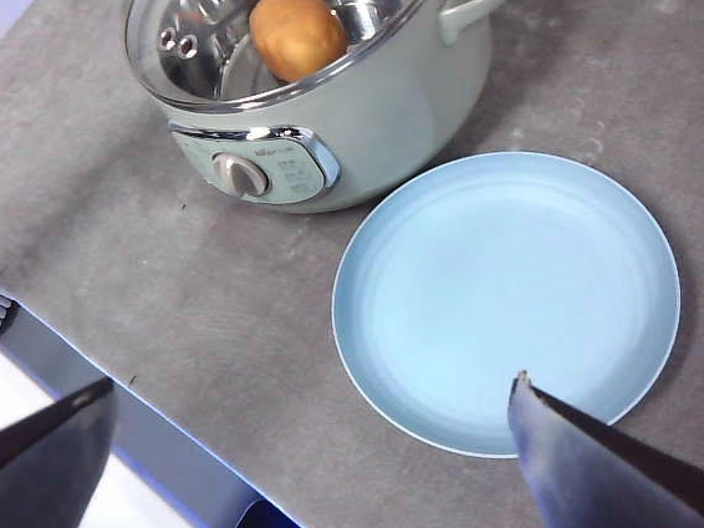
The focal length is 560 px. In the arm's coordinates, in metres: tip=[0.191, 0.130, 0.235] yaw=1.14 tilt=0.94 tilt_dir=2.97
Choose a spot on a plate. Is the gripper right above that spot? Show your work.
Plate: pixel (505, 300)
Spot straight below the gripper: (444, 519)
Offset right in the picture ≈ 0.054 m
Offset up in the picture ≈ 0.125 m
Picture right, in the arm's axes = (cos(yaw), sin(yaw)) = (cos(1.14), sin(1.14)) = (0.418, 0.909)
Picture up, in the arm's axes = (-sin(yaw), cos(yaw)) = (-0.909, 0.418)
Move = offset right · picture right + offset up · picture up = 0.054 · (0.418, 0.909) + 0.125 · (-0.909, 0.418) = (-0.091, 0.101) m
Target = tip + move = (0.191, 0.130) + (-0.091, 0.101) = (0.100, 0.231) m
Length of the move = √((-0.091)² + 0.101²) = 0.136 m
Lined up (within 0.02 m)? 0.136 ≥ 0.02, so no
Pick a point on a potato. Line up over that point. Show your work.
Potato: pixel (296, 30)
Spot straight below the gripper: (444, 519)
Offset right in the picture ≈ -0.053 m
Offset up in the picture ≈ 0.302 m
Picture right, in the arm's axes = (cos(yaw), sin(yaw)) = (cos(1.14), sin(1.14)) = (0.418, 0.909)
Picture up, in the arm's axes = (-sin(yaw), cos(yaw)) = (-0.909, 0.418)
Move = offset right · picture right + offset up · picture up = -0.053 · (0.418, 0.909) + 0.302 · (-0.909, 0.418) = (-0.297, 0.078) m
Target = tip + move = (0.191, 0.130) + (-0.297, 0.078) = (-0.106, 0.208) m
Length of the move = √((-0.297)² + 0.078²) = 0.307 m
Lined up already (within 0.02 m)? 0.307 ≥ 0.02, so no
